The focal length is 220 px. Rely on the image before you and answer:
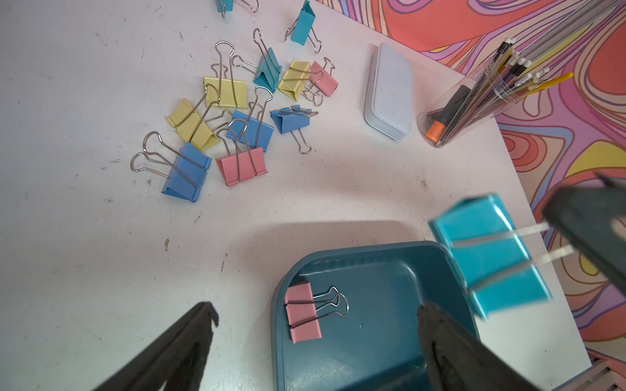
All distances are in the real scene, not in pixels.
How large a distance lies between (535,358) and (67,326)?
0.640 m

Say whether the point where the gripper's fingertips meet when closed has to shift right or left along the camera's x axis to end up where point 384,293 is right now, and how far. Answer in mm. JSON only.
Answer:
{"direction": "right", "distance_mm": 95}

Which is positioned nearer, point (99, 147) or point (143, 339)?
point (143, 339)

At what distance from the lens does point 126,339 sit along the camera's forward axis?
7.11 inches

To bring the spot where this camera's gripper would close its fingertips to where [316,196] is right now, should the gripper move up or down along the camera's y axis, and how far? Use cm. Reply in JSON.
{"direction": "up", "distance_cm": 4.5}

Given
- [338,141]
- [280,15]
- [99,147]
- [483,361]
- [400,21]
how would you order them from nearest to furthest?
[483,361]
[99,147]
[338,141]
[280,15]
[400,21]

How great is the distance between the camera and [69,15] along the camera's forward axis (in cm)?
24.3

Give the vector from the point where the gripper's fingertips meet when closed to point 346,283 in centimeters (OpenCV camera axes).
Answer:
(4.1, 5.6, 17.8)

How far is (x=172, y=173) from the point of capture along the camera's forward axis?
0.216 meters

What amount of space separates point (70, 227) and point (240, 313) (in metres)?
0.164

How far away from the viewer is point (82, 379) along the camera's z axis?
16.4 cm

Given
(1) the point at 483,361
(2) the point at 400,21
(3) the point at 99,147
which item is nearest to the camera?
(1) the point at 483,361

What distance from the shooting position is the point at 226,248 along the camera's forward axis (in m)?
0.235

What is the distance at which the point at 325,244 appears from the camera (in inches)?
11.16

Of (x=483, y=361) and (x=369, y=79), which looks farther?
(x=369, y=79)

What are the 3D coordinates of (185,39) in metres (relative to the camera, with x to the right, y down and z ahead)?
(-0.173, -0.194, 0.296)

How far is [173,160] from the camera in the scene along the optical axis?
241 millimetres

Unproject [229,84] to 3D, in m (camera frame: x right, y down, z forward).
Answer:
(-0.107, -0.128, 0.277)

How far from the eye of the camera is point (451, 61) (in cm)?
65.1

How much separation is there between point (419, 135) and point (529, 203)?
441 millimetres

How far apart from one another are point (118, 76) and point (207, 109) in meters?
0.094

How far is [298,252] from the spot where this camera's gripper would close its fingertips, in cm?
17.1

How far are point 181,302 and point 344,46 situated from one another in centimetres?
48.0

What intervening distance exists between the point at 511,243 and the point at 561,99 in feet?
2.520

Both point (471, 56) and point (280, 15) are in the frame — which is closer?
point (280, 15)

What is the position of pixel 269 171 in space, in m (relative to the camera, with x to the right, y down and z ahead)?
(-0.057, -0.025, 0.286)

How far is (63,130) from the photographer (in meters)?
0.207
